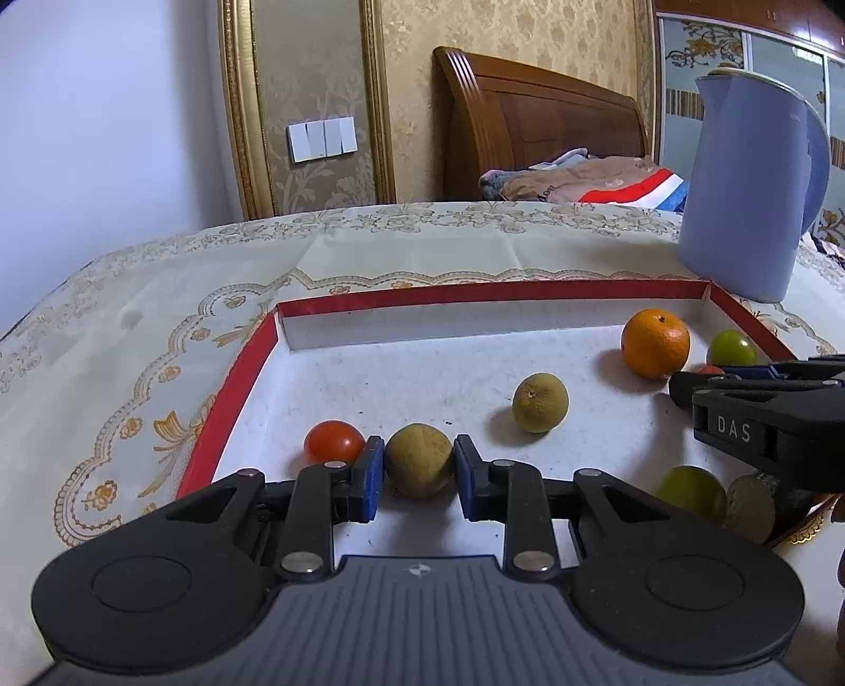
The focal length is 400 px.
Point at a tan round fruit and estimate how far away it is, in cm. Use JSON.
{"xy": [418, 453], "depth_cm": 14.0}
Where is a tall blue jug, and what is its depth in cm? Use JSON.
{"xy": [734, 218], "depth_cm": 27.7}
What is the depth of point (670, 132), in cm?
253.6
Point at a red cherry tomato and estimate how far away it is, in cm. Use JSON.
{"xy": [332, 439], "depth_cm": 15.7}
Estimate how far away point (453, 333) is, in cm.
24.7
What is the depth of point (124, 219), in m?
0.621
